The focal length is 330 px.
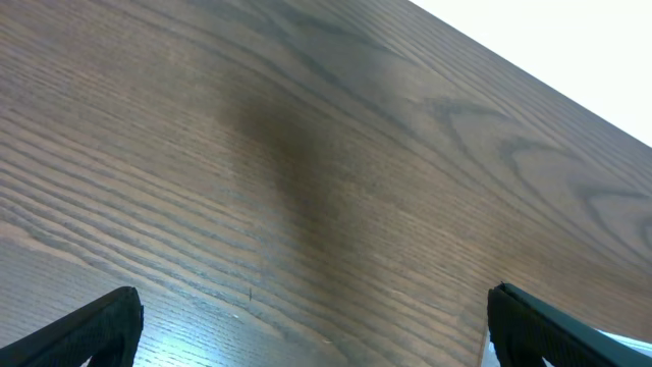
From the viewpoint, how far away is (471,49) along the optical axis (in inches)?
14.32

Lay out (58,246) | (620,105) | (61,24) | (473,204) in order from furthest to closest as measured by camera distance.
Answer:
(620,105), (473,204), (61,24), (58,246)

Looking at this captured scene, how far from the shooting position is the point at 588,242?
37.0cm

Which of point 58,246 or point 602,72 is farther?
point 602,72

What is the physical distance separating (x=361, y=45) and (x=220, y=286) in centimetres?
25.8

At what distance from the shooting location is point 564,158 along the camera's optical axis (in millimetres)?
378

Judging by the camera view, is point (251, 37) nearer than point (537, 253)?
Yes

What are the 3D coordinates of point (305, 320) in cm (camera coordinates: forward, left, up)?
(27.9, 2.0, -11.5)

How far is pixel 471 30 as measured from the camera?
0.361 metres

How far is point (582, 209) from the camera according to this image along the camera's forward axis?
0.375 meters

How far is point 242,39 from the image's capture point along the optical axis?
0.298 metres

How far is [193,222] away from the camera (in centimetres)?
26.6

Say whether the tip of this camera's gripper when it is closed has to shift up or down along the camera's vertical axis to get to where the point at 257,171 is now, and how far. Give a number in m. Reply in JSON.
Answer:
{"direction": "up", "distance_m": 0.044}

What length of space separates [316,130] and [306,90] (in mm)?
40

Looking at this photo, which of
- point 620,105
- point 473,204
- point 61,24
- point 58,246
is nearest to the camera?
point 58,246

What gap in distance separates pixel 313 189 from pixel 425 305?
0.496 feet

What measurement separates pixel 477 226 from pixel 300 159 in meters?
0.192

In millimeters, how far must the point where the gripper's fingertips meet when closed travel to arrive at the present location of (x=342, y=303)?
206

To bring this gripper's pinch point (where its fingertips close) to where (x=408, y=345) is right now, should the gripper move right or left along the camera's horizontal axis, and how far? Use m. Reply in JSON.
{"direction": "right", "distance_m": 0.073}

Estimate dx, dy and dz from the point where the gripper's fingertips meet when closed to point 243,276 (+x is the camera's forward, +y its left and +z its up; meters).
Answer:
(0.175, 0.068, -0.042)

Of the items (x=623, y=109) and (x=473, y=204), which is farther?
(x=623, y=109)

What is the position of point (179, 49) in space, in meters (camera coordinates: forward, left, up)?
(0.282, 0.128, 0.116)

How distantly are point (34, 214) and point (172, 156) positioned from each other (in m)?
0.103

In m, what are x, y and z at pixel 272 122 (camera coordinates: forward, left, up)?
(0.294, 0.050, 0.054)

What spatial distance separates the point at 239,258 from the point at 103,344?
0.668 ft

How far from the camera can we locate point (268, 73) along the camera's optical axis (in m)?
0.300

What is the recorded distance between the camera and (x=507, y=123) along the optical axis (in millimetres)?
363
